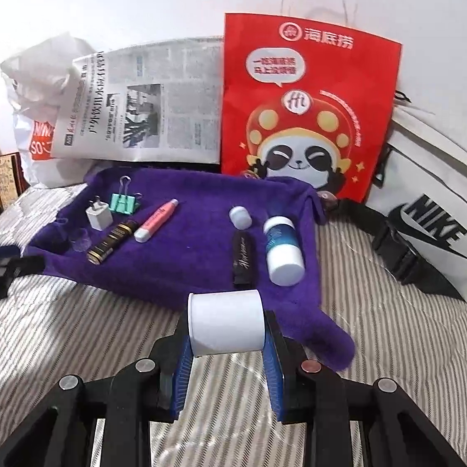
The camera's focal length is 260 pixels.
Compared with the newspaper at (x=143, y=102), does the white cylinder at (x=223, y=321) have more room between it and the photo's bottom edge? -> no
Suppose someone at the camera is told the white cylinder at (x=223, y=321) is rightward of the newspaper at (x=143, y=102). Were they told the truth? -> yes
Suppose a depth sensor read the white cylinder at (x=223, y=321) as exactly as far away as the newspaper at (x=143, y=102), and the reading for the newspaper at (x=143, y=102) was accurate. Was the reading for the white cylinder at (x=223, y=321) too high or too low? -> too high
